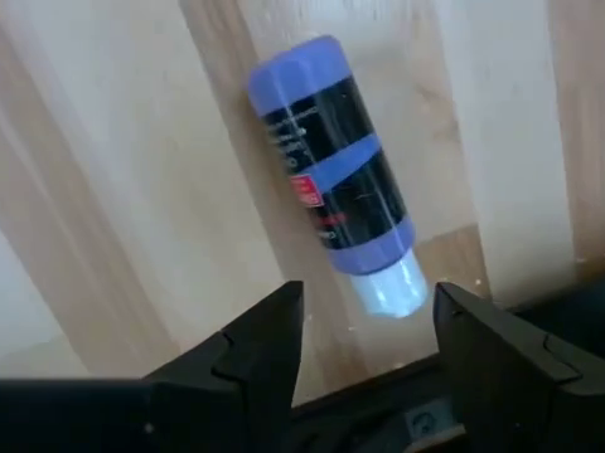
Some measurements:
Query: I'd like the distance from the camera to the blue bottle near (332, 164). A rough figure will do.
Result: Looks like 13 cm.
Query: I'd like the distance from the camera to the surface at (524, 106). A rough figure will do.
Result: Looks like 16 cm.
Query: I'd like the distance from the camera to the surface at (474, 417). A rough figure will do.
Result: Looks like 8 cm.
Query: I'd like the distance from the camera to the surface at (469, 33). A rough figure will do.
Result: Looks like 15 cm.
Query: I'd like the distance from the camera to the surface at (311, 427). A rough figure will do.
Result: Looks like 18 cm.
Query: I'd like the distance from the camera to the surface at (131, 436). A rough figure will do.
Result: Looks like 4 cm.
